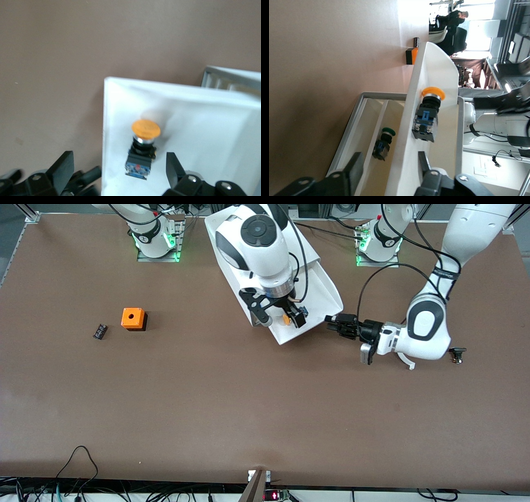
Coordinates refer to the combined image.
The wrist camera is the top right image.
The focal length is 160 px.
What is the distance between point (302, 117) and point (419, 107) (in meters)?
0.222

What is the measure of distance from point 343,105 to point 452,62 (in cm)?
27.7

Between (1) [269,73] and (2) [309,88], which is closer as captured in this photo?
(1) [269,73]

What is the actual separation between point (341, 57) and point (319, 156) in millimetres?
229

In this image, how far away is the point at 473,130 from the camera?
27.91 inches

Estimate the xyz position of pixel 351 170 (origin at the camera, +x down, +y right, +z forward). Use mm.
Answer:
(56, -39, 125)

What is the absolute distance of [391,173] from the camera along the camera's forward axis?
6.30 inches

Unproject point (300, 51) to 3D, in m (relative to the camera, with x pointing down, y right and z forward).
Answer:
(-0.086, -0.178, 0.277)

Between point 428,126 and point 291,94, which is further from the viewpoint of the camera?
point 291,94

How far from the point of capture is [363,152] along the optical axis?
1.284 feet

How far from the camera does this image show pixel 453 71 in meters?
0.322

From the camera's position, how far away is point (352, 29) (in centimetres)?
40.8

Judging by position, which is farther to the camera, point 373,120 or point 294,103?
point 373,120

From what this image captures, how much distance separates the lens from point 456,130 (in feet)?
1.137

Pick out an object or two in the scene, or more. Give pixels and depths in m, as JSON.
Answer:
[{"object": "green-capped push button", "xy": [383, 143], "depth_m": 0.390}]

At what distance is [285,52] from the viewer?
25.3 centimetres

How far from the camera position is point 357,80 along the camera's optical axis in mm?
451

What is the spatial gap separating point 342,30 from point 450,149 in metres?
0.365
